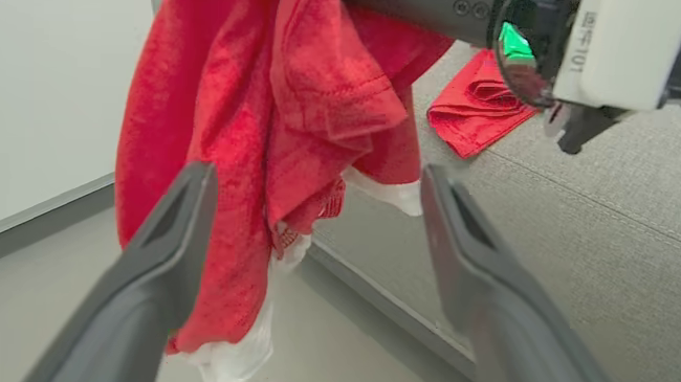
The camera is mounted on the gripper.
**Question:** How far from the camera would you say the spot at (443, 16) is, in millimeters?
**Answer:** 170 mm.

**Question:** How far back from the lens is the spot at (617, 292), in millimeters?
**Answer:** 416 mm.

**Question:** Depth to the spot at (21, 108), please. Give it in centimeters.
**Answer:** 65.5 cm.

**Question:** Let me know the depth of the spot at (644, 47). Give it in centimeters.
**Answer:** 13.0 cm.

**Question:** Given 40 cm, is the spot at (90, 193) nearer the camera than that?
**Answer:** Nope.

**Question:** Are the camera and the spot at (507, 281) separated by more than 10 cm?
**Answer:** Nope.

